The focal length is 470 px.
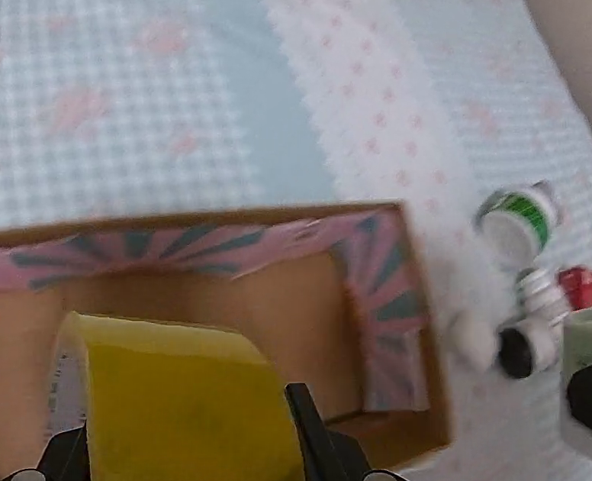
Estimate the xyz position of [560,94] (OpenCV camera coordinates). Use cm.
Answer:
(41.5, -22.6, 61.6)

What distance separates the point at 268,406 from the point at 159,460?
0.03 m

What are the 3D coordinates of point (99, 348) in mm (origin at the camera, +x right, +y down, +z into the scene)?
(-39, 21, 86)

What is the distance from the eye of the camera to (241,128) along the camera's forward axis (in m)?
0.39

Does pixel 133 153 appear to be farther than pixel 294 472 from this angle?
Yes

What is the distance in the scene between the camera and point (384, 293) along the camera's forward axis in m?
0.33

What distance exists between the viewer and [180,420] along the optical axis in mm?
79

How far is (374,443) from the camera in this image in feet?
0.94

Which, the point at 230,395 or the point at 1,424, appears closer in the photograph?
the point at 230,395

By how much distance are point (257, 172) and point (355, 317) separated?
14.1cm

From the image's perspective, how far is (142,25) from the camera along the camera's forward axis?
0.38m

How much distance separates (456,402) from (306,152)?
0.26 meters

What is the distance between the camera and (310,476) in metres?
0.08

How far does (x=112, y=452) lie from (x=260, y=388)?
33mm

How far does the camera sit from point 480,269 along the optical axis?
0.45 metres

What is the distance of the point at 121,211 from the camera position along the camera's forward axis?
333 millimetres

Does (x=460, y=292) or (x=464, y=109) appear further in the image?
(x=464, y=109)

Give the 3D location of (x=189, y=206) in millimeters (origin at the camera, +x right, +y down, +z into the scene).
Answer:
(-81, -27, 355)

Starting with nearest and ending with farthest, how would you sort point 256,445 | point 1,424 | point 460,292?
point 256,445 → point 1,424 → point 460,292

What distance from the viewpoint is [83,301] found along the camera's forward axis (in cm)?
29.9

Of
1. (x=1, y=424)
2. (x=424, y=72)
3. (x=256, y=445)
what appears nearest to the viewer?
(x=256, y=445)

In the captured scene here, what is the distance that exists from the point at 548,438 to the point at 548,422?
0.02 metres

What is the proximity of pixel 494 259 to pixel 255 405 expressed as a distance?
1.426 ft
